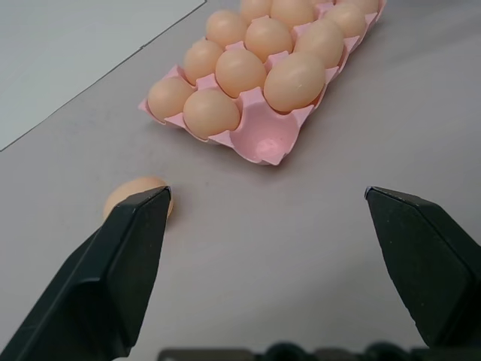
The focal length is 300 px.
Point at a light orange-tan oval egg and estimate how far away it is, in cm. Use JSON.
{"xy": [241, 71], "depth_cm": 22.9}
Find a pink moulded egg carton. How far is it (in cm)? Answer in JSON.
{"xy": [264, 137], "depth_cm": 23.3}
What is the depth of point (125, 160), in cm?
25.3
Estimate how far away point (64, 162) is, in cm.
26.5
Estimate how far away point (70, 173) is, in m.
0.256
